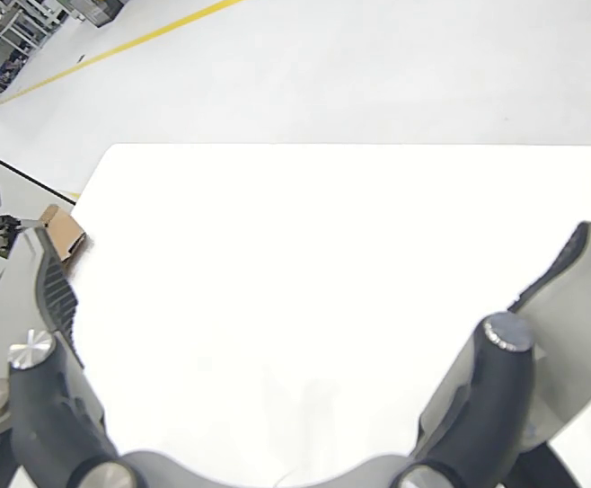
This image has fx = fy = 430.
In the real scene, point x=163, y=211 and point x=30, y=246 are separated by 0.518 metres, point to point.
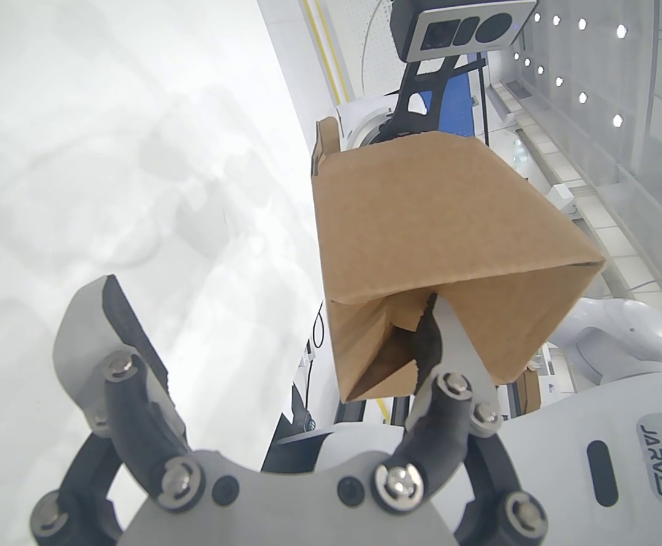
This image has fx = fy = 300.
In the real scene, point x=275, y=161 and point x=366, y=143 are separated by 0.306 metres, point to point.
